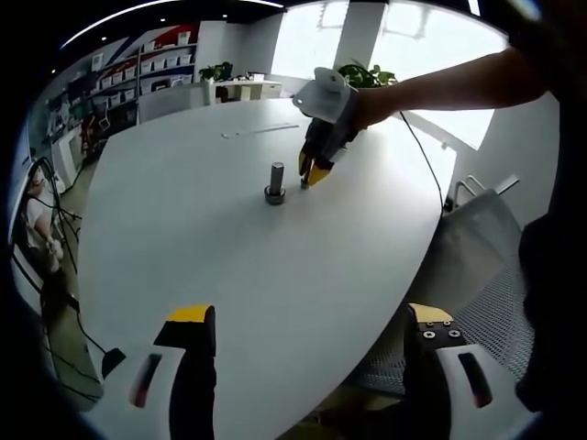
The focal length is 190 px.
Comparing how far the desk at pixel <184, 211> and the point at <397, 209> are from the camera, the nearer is the desk at pixel <184, 211>.
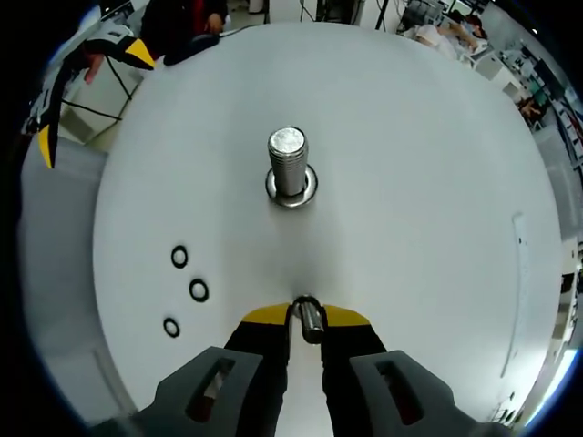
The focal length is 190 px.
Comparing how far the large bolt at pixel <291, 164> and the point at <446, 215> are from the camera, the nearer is the large bolt at pixel <291, 164>.
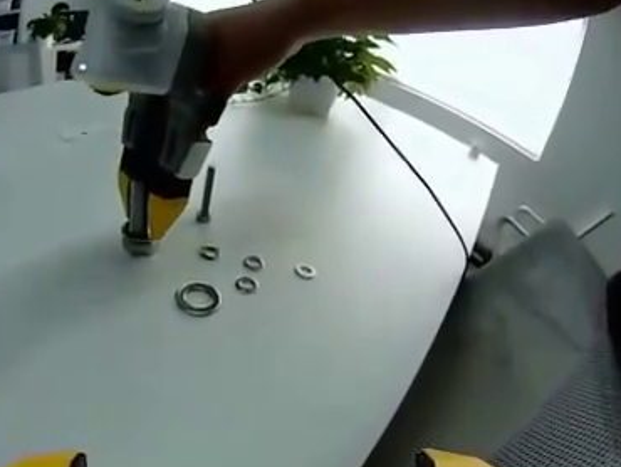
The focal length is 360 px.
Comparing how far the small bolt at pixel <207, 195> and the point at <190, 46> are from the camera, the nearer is the point at <190, 46>.
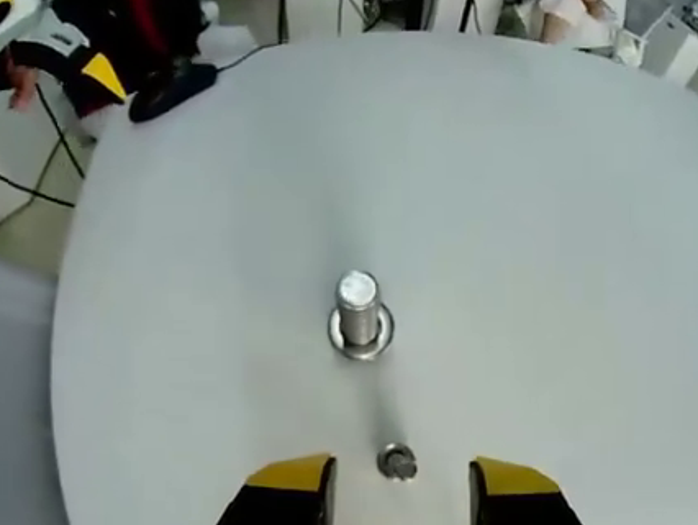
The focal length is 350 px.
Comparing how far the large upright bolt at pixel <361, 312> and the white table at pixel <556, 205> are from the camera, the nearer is the large upright bolt.
